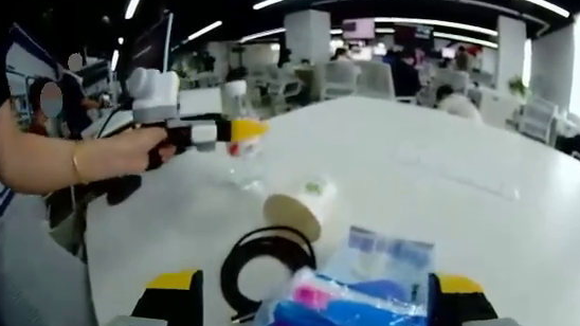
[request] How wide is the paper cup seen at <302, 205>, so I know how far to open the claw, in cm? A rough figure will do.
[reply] 6 centimeters
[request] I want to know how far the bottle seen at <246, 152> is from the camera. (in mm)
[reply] 333 millimeters
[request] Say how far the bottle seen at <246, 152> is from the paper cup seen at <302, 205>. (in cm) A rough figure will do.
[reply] 15 centimeters
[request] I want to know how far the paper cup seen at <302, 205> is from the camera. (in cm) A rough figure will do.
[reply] 23 centimeters
